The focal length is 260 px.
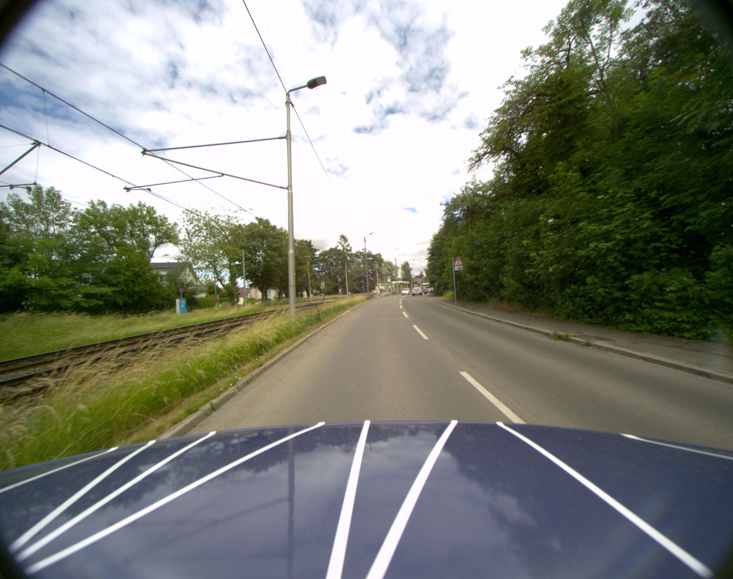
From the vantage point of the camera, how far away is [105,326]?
1540cm

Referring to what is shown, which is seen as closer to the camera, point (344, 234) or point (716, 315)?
point (716, 315)

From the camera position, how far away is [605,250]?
21.7 ft

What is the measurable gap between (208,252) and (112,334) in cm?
1623

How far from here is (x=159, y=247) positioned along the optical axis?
43.7 metres

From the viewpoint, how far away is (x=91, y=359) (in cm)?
865

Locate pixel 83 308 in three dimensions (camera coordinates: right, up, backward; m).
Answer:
(-30.27, -1.72, -27.40)

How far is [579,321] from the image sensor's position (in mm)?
8996

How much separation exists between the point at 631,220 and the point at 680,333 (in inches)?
118

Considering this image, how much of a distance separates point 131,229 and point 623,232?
5450 cm

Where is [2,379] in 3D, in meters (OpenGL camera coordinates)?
(-9.91, -2.36, -6.97)

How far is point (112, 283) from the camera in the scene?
29.6 meters

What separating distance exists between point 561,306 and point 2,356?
2167 cm

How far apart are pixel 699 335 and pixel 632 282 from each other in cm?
159

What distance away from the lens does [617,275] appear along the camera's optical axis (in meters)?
7.11

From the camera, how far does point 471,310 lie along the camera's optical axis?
1538 centimetres

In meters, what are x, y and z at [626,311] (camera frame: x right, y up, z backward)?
(7.16, -0.53, -7.12)

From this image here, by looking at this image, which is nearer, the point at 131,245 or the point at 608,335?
the point at 608,335

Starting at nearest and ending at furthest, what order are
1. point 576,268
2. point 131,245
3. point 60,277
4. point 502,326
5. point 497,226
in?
1. point 576,268
2. point 502,326
3. point 497,226
4. point 60,277
5. point 131,245

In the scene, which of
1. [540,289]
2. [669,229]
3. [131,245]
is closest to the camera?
[669,229]

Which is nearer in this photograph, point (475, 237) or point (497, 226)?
point (497, 226)

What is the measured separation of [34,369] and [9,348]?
19.0 ft

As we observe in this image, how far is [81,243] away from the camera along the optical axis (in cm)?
2740
